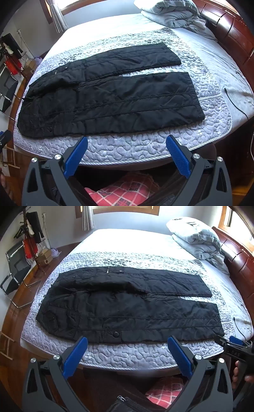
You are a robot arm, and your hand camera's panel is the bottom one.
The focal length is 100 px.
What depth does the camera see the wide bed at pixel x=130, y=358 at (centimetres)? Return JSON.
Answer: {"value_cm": 29.7}
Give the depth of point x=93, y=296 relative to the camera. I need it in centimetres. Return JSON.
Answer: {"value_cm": 39.7}
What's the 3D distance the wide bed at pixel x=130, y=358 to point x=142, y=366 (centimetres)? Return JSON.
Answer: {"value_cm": 5.1}
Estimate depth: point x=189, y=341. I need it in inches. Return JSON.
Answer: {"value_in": 12.9}
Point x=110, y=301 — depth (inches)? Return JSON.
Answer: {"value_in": 15.3}
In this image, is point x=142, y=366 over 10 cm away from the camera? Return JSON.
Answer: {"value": true}
